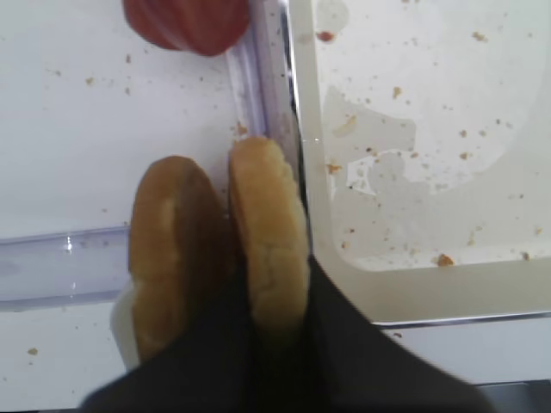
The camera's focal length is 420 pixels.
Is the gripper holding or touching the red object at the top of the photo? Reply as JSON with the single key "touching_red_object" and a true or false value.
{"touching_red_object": false}
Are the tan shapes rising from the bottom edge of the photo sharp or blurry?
Blurry
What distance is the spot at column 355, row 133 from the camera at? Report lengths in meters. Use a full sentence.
Along the camera's viewing axis, the spot at column 355, row 133 is 0.163 m out.
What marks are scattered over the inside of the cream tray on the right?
Small brown specks or crumbs
